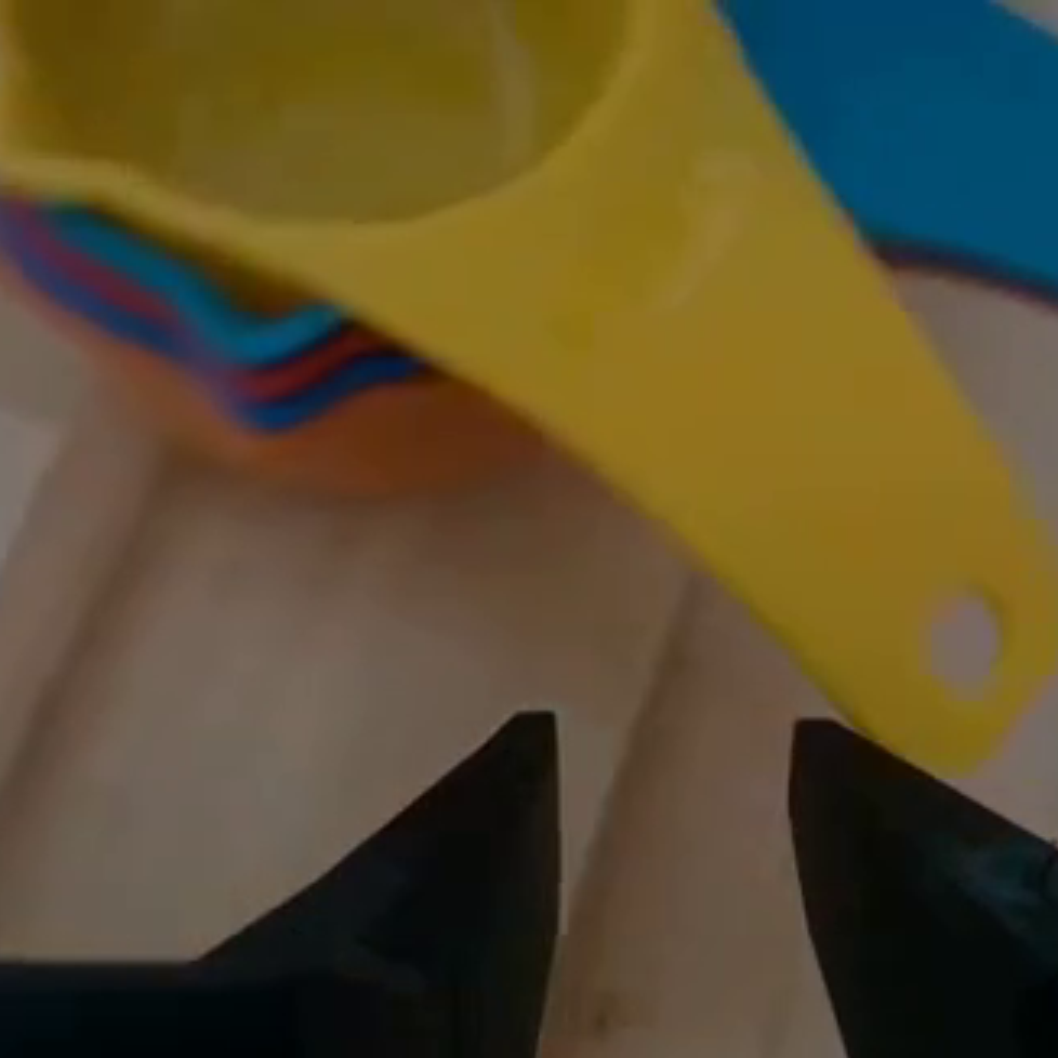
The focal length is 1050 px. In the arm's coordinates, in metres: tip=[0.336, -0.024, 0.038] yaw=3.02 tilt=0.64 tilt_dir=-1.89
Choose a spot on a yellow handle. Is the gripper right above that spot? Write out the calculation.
Yellow handle: pixel (855, 488)
Going straight down, the gripper lands at: (626, 810)
Gap right in the picture ≈ 0.009 m
Gap up in the picture ≈ 0.024 m
Picture right, in the arm's axes = (cos(yaw), sin(yaw)) = (cos(3.02), sin(3.02)) = (-0.993, 0.121)
Picture up, in the arm's axes = (-sin(yaw), cos(yaw)) = (-0.121, -0.993)
Move = gap right × picture right + gap up × picture up = 0.009 × (-0.993, 0.121) + 0.024 × (-0.121, -0.993) = (-0.012, -0.023) m
Goal = tip + move = (0.336, -0.024) + (-0.012, -0.023) = (0.324, -0.047) m
Length of the move = √((-0.012)² + (-0.023)²) = 0.026 m
Lined up (within 0.02 m)? 0.026 ≥ 0.02, so no
